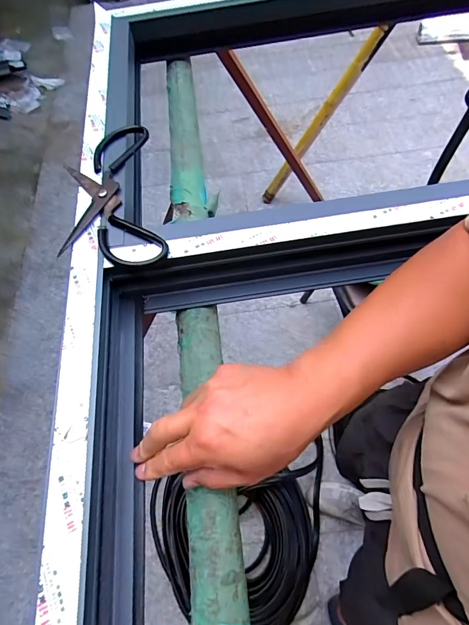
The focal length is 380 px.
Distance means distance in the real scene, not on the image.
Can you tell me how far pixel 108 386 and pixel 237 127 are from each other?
2.525 meters

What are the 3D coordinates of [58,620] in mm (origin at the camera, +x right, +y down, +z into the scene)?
(-125, 218, 268)

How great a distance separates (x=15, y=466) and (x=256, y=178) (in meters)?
1.832

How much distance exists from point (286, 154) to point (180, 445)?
5.125 feet

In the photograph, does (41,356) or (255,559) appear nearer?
(255,559)

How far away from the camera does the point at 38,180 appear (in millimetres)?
2358

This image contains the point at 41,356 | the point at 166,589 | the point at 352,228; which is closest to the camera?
the point at 352,228

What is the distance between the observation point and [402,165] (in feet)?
7.294

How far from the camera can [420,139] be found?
2.339 meters

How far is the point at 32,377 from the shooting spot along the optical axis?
5.463 feet

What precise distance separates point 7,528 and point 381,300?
159.6cm

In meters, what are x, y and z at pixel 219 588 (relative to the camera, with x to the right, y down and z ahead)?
(-0.013, 0.242, 0.332)

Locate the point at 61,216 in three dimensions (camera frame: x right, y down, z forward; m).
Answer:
(-0.978, -0.544, 2.137)

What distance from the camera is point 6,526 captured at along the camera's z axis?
1.368 meters

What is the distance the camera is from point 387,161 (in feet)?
7.385

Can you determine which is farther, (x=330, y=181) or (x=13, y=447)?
(x=330, y=181)

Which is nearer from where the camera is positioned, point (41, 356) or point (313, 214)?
point (313, 214)

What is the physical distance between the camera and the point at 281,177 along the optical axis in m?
1.926

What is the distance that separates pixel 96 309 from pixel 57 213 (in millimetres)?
2038

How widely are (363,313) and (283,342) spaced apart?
52.80 inches

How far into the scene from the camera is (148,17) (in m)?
0.721

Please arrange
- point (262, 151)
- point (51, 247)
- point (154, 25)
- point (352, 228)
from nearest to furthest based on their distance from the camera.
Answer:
point (352, 228) < point (154, 25) < point (51, 247) < point (262, 151)

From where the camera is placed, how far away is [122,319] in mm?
451
